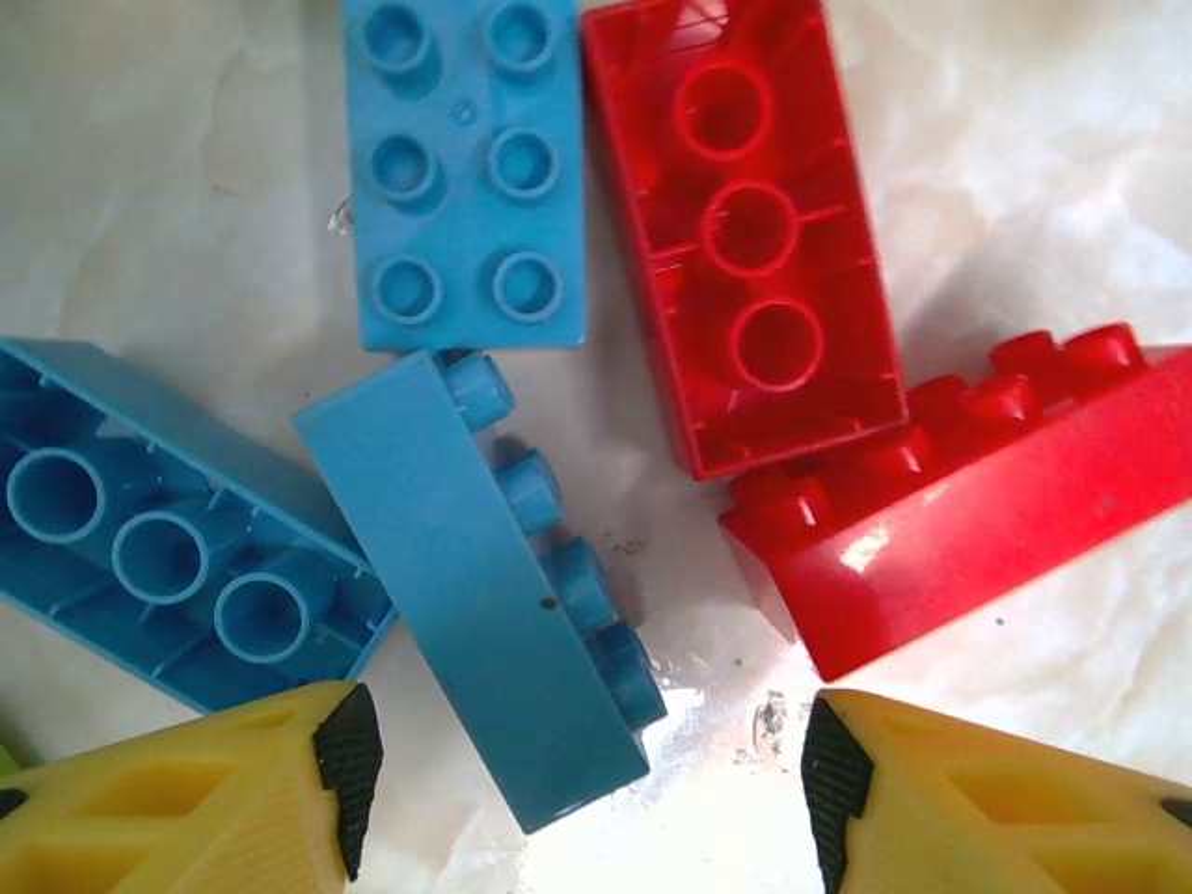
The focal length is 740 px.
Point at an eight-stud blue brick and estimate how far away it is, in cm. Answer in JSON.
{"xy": [466, 107], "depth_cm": 9.8}
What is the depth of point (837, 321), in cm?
10.6
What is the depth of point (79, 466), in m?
0.106
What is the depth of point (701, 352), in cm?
11.3
